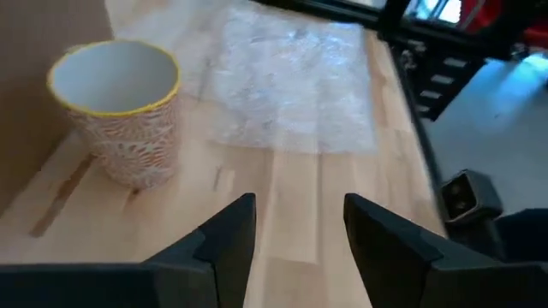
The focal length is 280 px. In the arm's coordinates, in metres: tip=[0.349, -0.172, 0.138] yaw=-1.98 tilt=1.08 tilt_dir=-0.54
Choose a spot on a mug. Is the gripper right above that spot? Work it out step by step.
Mug: pixel (126, 121)
Spot straight below the gripper: (248, 295)
Gap right in the picture ≈ -0.097 m
Gap up in the picture ≈ 0.072 m
Picture right, in the arm's axes = (cos(yaw), sin(yaw)) = (cos(-1.98), sin(-1.98)) = (-0.398, -0.917)
Picture up, in the arm's axes = (-sin(yaw), cos(yaw)) = (0.917, -0.398)
Move = gap right · picture right + gap up · picture up = -0.097 · (-0.398, -0.917) + 0.072 · (0.917, -0.398) = (0.105, 0.060) m
Goal = tip + move = (0.349, -0.172) + (0.105, 0.060) = (0.454, -0.112) m
Length of the move = √(0.105² + 0.060²) = 0.121 m
Lined up (within 0.02 m)? 0.121 ≥ 0.02, so no
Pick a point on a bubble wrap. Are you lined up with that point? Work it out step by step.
Bubble wrap: pixel (286, 85)
Spot straight below the gripper: (248, 295)
Gap right in the picture ≈ 0.031 m
Gap up in the picture ≈ 0.258 m
Picture right, in the arm's axes = (cos(yaw), sin(yaw)) = (cos(-1.98), sin(-1.98)) = (-0.398, -0.917)
Picture up, in the arm's axes = (-sin(yaw), cos(yaw)) = (0.917, -0.398)
Move = gap right · picture right + gap up · picture up = 0.031 · (-0.398, -0.917) + 0.258 · (0.917, -0.398) = (0.224, -0.131) m
Goal = tip + move = (0.349, -0.172) + (0.224, -0.131) = (0.573, -0.303) m
Length of the move = √(0.224² + (-0.131)²) = 0.259 m
Lined up (within 0.02 m)? 0.259 ≥ 0.02, so no
